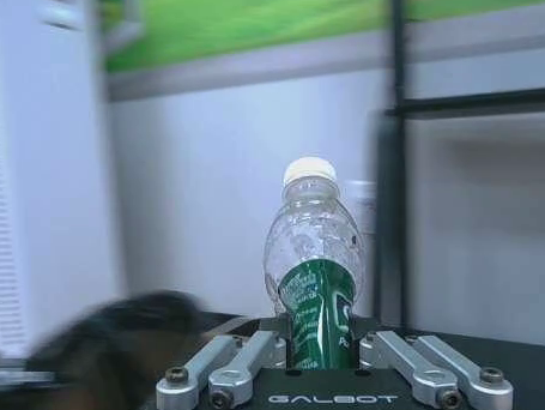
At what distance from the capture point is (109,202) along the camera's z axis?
3.693ft

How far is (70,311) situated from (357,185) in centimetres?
69.7

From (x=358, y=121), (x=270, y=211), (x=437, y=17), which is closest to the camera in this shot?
(x=437, y=17)

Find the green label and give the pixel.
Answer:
[318, 307]

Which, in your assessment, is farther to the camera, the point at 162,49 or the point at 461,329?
the point at 162,49

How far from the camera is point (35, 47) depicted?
3.123 ft

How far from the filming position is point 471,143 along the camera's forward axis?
38.46 inches

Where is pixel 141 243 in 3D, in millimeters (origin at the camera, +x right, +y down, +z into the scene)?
(-396, 120, 1443)

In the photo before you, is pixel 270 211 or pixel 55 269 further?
pixel 270 211

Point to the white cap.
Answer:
(310, 173)

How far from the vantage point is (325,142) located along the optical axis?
3.702ft

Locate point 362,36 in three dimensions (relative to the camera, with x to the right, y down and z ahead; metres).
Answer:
(0.202, -0.378, 1.055)

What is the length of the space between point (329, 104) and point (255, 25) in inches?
10.98

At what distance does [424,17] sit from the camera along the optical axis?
39.02 inches

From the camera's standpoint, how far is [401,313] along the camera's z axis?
0.965 metres

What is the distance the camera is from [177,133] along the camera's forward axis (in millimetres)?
1325

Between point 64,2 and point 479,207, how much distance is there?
0.982 metres

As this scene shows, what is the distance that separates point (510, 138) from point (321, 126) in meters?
0.418

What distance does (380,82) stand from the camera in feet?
3.426
